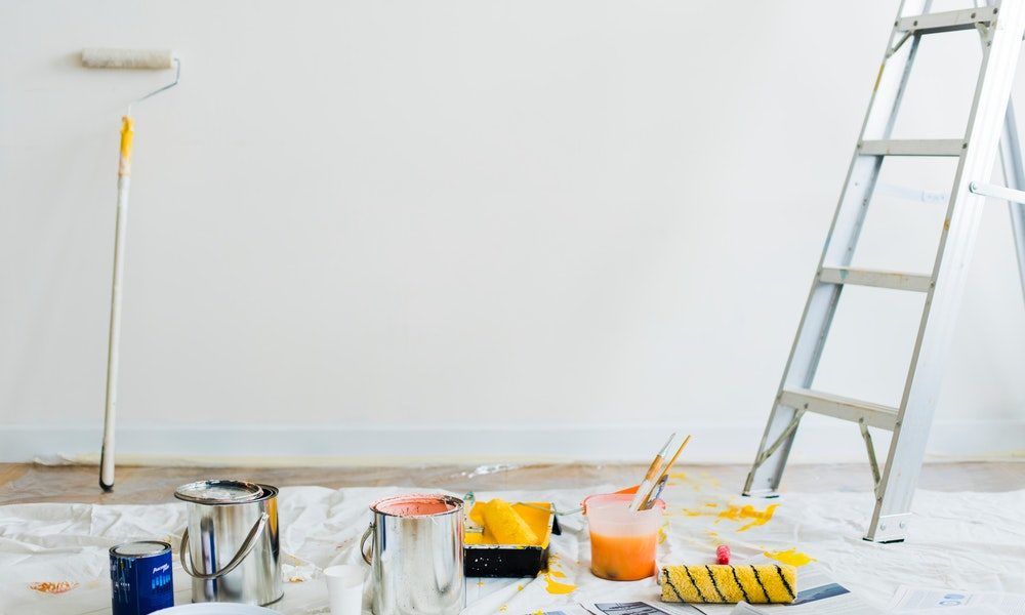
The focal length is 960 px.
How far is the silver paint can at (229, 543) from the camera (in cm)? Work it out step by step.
Edges: (230, 479), (230, 602)
True size across the view ≈ 17.7 cm
Apparent size = 602 - 479 = 123 px
Distance = focal length * true size / apparent size = 960 * 17.7 / 123 = 138.1 cm
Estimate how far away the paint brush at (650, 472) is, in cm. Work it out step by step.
Edges: (676, 433), (631, 510)
True size across the view ≈ 14.7 cm
Apparent size = sqrt((676 - 631)^2 + (510 - 433)^2) = 89 px
Distance = focal length * true size / apparent size = 960 * 14.7 / 89 = 158.6 cm
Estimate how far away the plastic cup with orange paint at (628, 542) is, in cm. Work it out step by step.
Edges: (623, 494), (623, 581)
True size across the view ≈ 14.8 cm
Apparent size = 581 - 494 = 87 px
Distance = focal length * true size / apparent size = 960 * 14.8 / 87 = 163.3 cm
